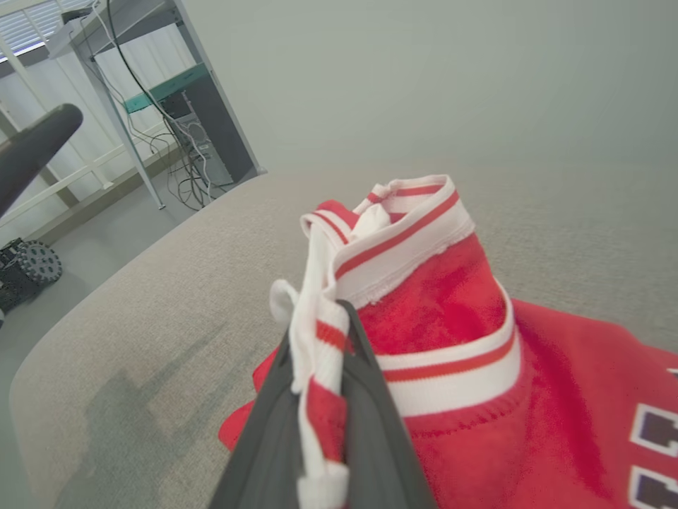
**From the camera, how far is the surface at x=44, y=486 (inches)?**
Roughly 9.3in.

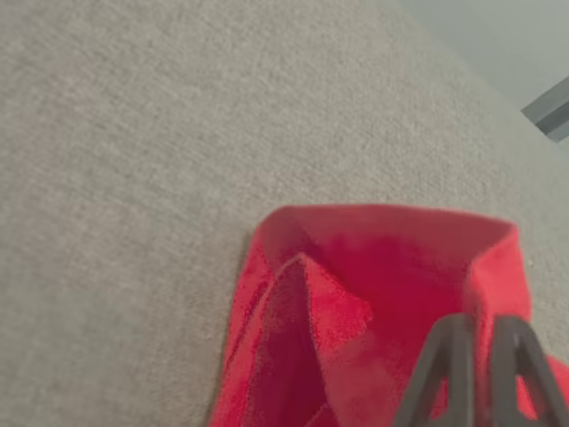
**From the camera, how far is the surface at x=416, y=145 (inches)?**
Roughly 9.9in.

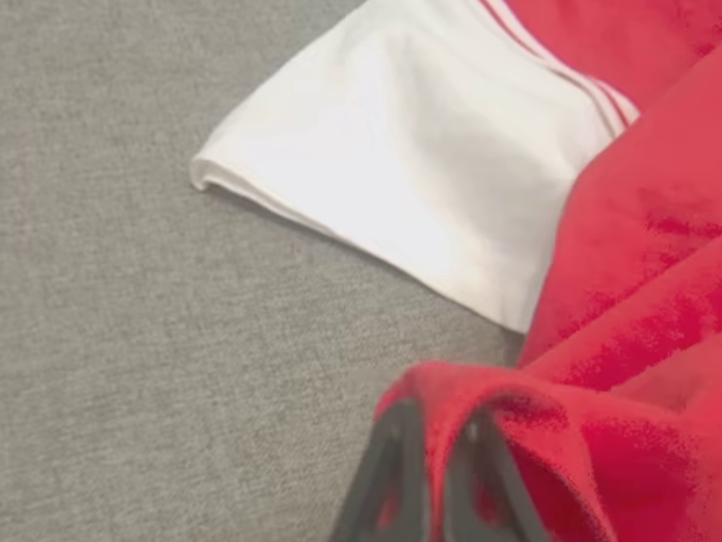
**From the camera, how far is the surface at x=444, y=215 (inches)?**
Roughly 8.1in.

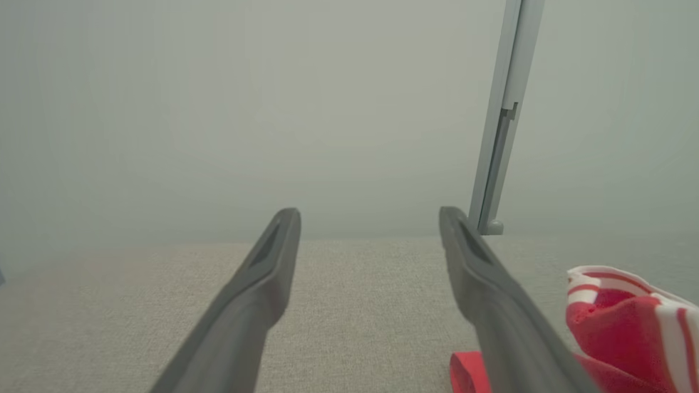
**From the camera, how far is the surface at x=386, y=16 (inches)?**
Roughly 22.7in.

